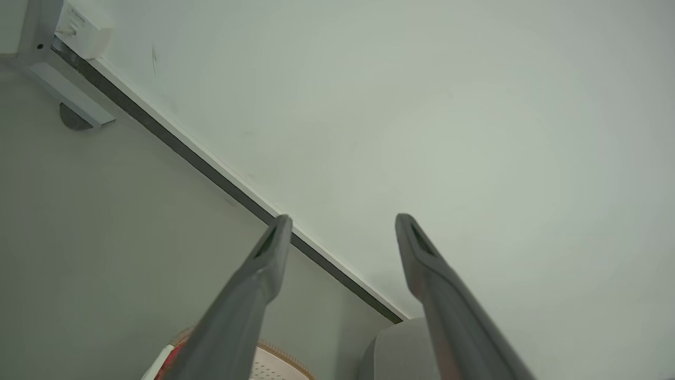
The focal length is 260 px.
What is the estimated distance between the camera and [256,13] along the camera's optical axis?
1.651 ft

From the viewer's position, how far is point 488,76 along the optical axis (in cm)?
52.0

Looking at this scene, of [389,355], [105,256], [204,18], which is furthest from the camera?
[389,355]

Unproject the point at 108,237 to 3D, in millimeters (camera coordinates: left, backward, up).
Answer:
(428, -463, -67)

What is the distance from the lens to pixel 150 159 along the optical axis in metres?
0.615

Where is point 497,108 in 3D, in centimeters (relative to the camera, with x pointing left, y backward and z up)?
(-34.9, -55.1, 20.5)

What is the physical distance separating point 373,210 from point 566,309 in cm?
79.8

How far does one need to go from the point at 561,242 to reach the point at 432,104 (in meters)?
0.572

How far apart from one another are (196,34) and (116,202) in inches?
15.35

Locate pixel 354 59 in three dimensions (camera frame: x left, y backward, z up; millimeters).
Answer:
(-34, -531, 297)

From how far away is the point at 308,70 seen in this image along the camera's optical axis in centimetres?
55.1

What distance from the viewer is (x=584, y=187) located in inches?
24.56

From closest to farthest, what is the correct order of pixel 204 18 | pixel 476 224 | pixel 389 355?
pixel 204 18 < pixel 389 355 < pixel 476 224

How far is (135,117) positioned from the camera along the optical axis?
0.638 metres

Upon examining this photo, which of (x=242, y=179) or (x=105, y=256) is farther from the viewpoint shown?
(x=242, y=179)

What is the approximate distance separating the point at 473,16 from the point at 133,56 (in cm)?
73.6

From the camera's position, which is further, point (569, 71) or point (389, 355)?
point (389, 355)

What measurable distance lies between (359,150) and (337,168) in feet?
0.247

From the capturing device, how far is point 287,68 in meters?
0.553

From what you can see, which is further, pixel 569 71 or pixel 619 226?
pixel 619 226

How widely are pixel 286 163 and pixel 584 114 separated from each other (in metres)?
0.696

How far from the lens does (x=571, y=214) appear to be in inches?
26.24

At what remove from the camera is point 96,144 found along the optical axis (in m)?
0.536
